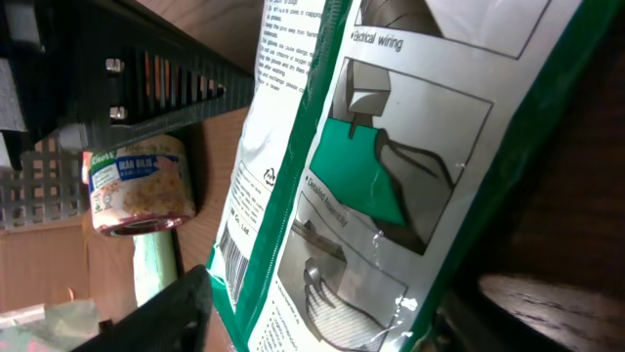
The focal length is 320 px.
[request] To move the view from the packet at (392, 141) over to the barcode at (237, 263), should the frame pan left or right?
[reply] left
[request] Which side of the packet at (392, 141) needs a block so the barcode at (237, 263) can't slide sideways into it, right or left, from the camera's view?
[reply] left
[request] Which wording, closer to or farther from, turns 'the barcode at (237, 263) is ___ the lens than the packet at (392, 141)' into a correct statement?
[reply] farther from
